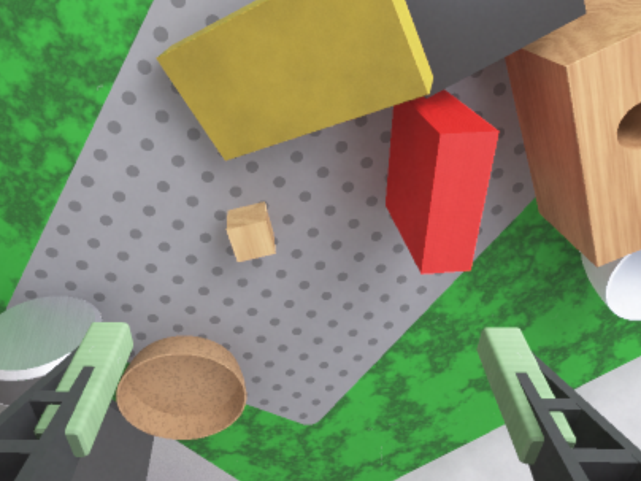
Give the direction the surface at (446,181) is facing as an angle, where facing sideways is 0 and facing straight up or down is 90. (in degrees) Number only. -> 90
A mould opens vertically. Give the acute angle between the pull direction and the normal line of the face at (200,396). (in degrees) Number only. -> 0
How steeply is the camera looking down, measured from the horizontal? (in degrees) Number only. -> 57
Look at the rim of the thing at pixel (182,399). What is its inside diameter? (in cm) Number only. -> 10.7
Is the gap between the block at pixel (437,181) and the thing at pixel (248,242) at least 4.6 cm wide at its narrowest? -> Yep.
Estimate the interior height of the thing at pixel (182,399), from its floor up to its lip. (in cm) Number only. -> 2.2
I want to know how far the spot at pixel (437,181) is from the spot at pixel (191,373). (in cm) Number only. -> 29.1
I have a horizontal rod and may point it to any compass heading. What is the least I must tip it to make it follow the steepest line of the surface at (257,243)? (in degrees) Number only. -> 0
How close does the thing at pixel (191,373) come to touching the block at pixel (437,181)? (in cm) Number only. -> 18.5
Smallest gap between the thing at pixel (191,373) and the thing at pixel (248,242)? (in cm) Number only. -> 9.8
